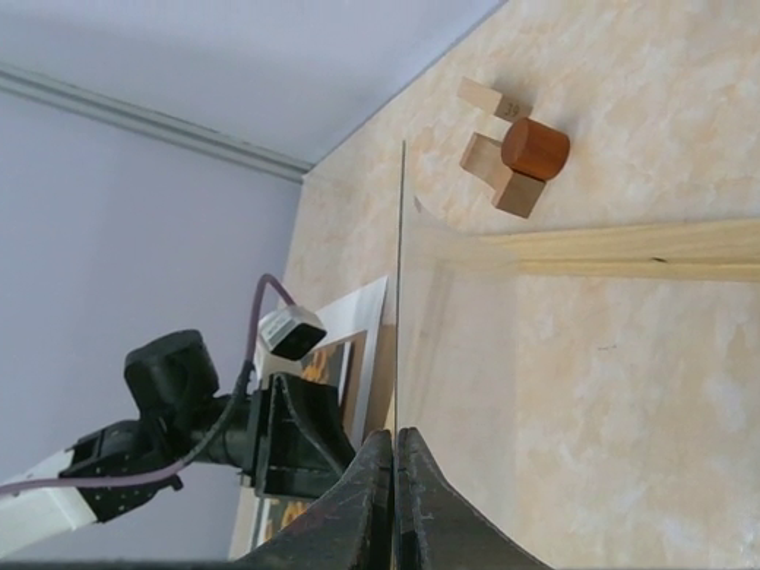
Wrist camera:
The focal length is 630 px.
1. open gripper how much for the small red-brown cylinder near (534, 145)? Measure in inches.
1.5 in
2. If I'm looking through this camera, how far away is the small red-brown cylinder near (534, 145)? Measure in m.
0.365 m
